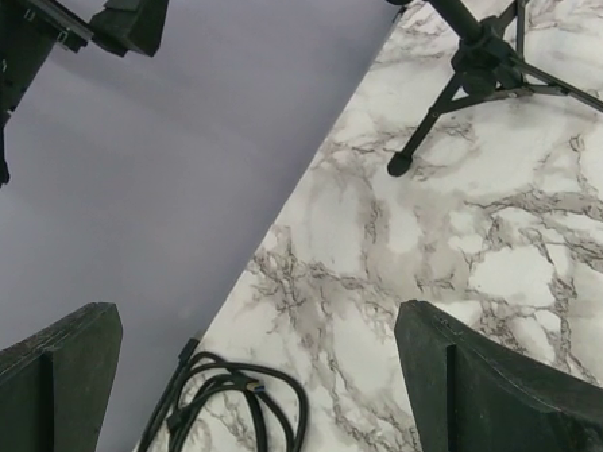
**Question:** What's the distance between the tripod legs @ <491, 54> and pixel <370, 410>? Measure in cm. Leave out the unit.
**Answer:** 25.1

**Question:** What's the length of the vector from pixel <93, 220> to pixel <119, 242>? Measure in cm. Leave out the unit.
**Answer:** 3.4

**Question:** Tell me the distance from the viewpoint to the tripod legs @ <491, 54>. Measure in cm. Leave out the unit.
**Answer:** 34.3

**Question:** What's the 3D distance pixel <536, 447> to pixel <445, 74>? Measure in cm. Leave out the unit.
**Answer:** 43.5

**Question:** Give me the range from the camera to pixel <93, 220>. Measure in cm. Leave out the unit.
**Answer:** 51.1

